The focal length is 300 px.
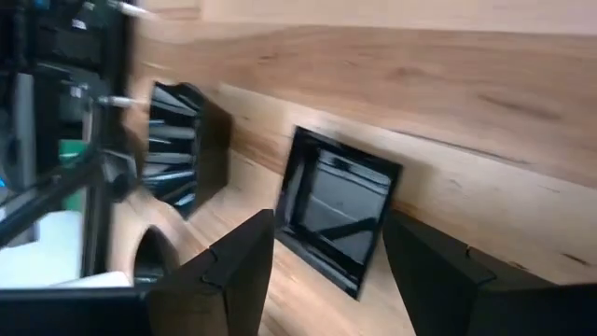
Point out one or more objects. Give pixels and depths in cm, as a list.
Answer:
- square plate (338,207): 14.6 cm

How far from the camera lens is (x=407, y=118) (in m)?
0.131

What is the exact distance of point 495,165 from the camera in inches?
4.27

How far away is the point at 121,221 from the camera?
1.313 feet

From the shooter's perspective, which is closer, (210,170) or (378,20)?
(378,20)

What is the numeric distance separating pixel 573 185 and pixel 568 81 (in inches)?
1.29

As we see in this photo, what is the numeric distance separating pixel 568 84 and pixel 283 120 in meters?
0.132

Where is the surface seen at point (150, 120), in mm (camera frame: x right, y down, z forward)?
(-119, -37, 234)

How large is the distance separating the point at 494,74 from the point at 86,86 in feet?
1.476

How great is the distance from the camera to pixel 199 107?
19.5 cm

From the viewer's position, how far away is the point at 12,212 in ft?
1.174

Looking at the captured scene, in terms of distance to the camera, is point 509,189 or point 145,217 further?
point 145,217

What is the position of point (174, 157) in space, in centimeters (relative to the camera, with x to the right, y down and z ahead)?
(-9.7, -0.8, 22.7)

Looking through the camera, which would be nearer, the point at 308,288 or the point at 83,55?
the point at 308,288

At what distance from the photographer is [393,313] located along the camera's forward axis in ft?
0.447

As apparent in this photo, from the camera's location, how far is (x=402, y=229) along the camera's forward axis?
88mm

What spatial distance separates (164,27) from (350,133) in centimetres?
25.5

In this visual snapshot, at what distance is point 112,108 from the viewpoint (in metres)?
0.379
